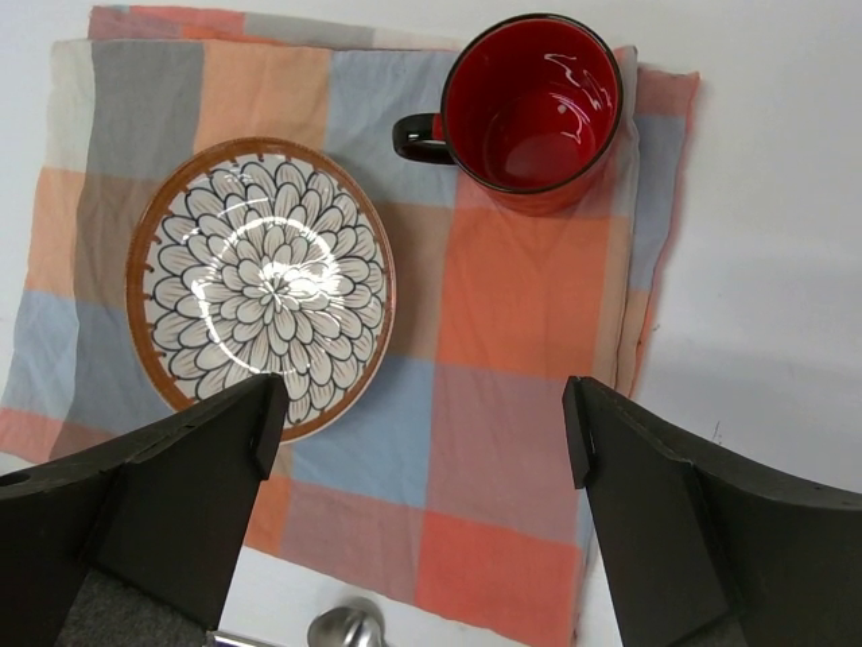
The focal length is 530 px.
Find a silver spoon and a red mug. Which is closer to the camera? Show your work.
Silver spoon: pixel (345, 626), depth ≈ 36.1 cm
Red mug: pixel (531, 107), depth ≈ 32.5 cm
Depths: 32.5 < 36.1
Closer: red mug
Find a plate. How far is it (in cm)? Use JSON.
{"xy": [259, 268], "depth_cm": 38.0}
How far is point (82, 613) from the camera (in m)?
0.07
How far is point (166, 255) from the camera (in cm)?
38.3
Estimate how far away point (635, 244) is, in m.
0.32
